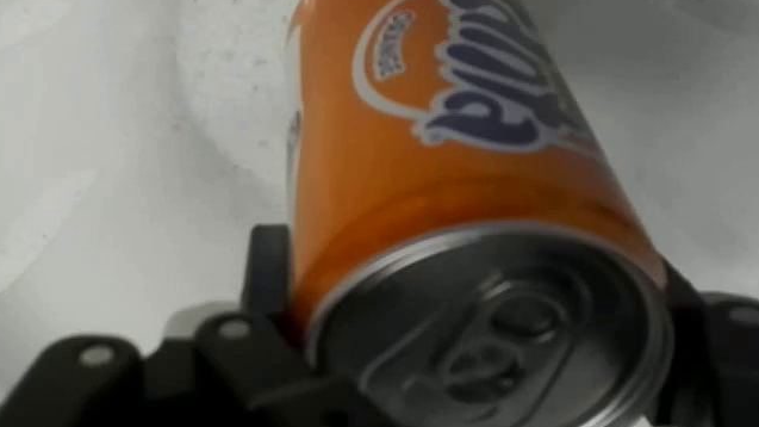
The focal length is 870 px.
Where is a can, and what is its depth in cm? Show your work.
Location: (476, 302)
Endpoints: (289, 300), (592, 135)
Apparent size = √((592 - 289)² + (300 - 135)²) = 345 px
Actual size ≈ 5.6 cm
Depth = focal length × actual size / apparent size = 870 × 5.6 / 345 = 14.1 cm
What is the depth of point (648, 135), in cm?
26.2
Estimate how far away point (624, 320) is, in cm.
13.2
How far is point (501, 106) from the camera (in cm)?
14.1
